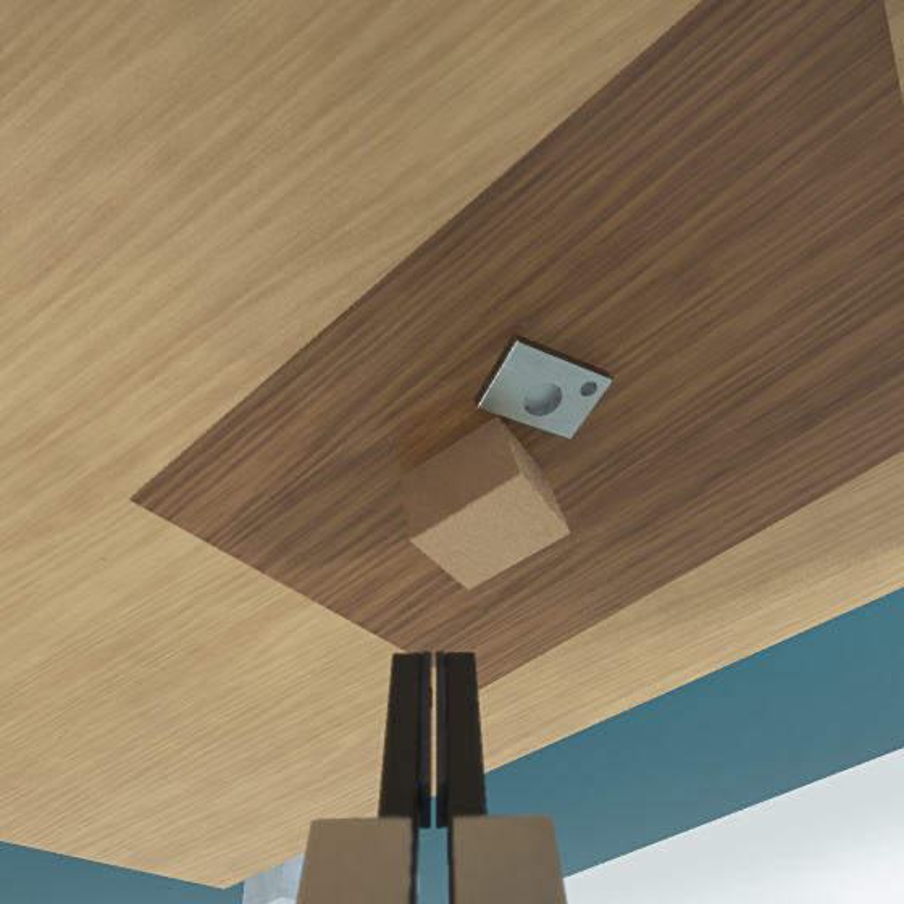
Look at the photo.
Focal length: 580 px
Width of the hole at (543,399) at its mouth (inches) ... 0.9
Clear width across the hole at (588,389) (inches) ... 0.4
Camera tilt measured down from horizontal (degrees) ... 50
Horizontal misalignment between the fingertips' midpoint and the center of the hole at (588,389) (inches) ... 4.6
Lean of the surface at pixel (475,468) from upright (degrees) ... 0
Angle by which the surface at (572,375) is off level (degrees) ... 1
